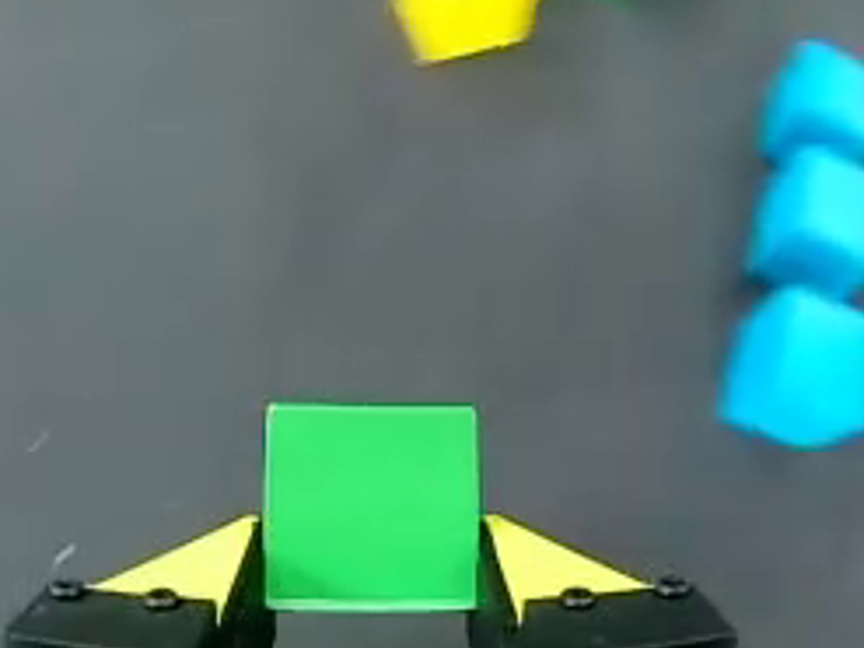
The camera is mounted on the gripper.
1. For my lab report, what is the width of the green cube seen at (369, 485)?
31 millimetres, roughly.
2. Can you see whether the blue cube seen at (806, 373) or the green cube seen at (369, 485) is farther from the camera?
The blue cube is the more distant one.
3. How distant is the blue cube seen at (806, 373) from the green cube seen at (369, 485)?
approx 115 millimetres
